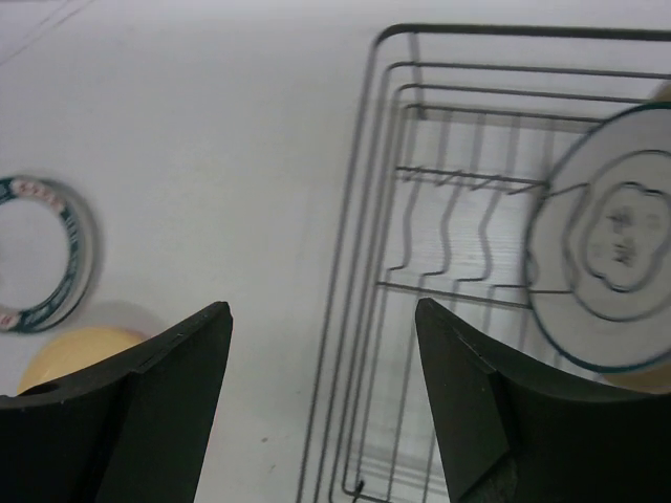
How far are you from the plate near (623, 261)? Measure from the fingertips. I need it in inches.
9.3 inches
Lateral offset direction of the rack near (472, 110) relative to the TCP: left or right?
right
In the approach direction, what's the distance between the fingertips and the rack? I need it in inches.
10.8 inches
